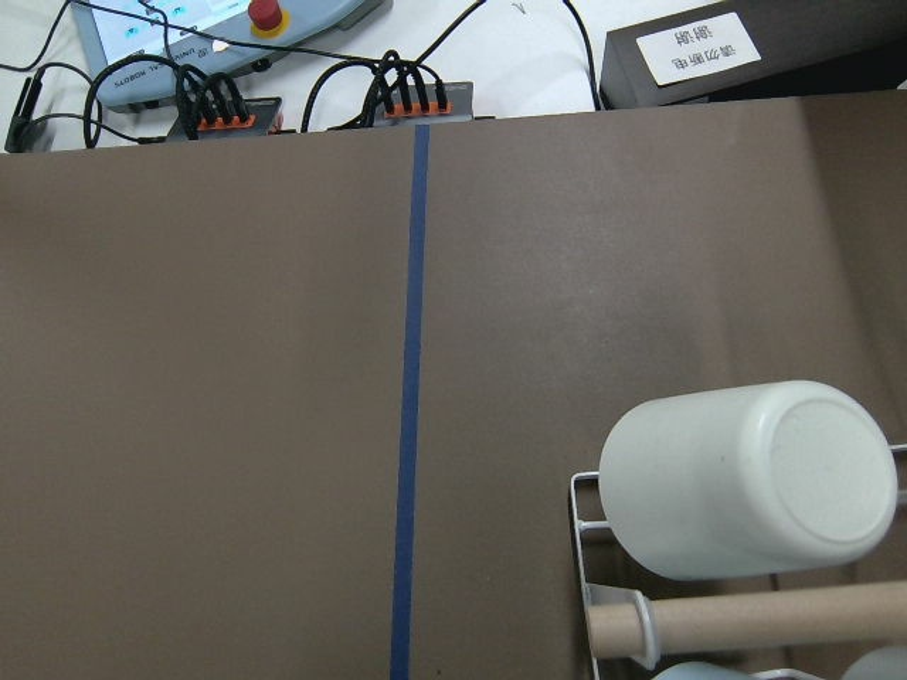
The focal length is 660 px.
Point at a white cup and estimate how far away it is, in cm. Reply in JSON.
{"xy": [754, 480], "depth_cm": 20.1}
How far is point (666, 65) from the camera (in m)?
0.492
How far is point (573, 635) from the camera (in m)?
0.334
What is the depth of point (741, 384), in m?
0.369
